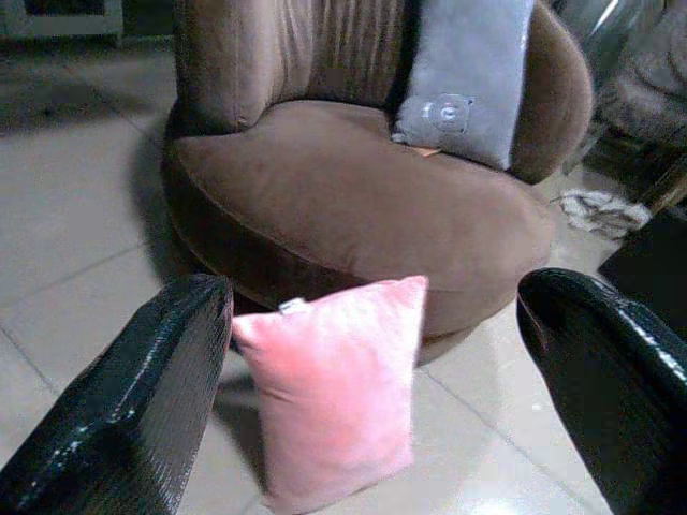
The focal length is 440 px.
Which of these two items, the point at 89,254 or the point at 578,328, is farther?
the point at 89,254

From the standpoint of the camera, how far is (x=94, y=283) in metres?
0.840

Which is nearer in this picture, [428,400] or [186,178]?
[186,178]

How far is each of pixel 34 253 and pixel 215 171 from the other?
1.536ft

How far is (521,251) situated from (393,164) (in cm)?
26.7

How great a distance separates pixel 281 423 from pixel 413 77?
64.9 centimetres

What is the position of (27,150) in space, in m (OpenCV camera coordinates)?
(-0.732, -0.239, 1.003)

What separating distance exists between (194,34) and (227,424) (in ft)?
2.003

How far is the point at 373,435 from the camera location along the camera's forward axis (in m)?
0.601

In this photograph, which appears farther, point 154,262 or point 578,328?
point 154,262

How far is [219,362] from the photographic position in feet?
0.327

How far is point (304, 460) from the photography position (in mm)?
590

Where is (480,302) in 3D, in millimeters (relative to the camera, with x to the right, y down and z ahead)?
(233, 82, 732)

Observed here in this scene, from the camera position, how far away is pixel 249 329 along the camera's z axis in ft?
1.790

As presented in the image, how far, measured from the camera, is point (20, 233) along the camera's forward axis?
2.830 ft

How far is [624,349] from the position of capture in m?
0.069

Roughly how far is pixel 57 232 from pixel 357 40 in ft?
2.376

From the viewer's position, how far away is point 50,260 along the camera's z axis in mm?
845

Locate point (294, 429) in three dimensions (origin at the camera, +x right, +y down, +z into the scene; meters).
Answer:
(-0.064, 0.234, 0.574)

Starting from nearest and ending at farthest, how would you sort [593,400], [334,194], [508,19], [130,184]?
[593,400], [334,194], [508,19], [130,184]

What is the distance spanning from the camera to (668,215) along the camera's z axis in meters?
1.205

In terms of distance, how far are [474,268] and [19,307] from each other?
79.2cm

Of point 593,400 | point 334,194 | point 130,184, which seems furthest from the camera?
point 130,184
